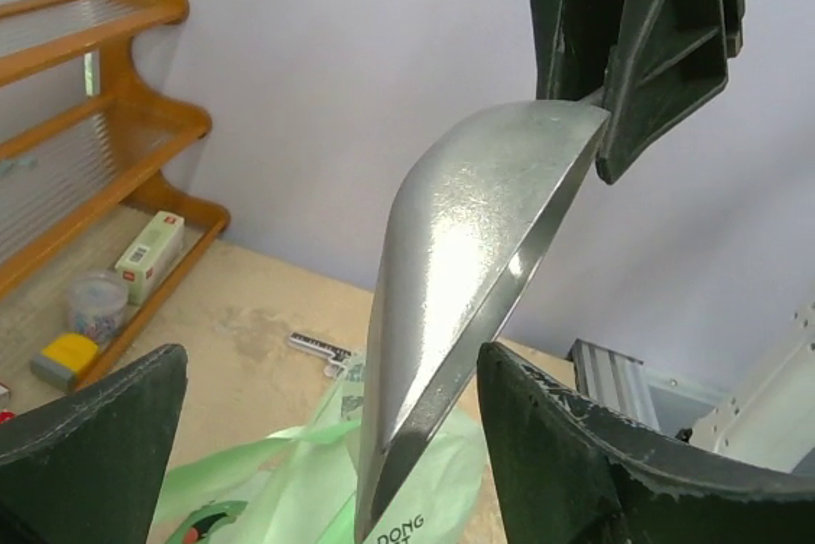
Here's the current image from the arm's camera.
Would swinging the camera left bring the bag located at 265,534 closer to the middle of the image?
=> yes
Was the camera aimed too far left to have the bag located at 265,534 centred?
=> no
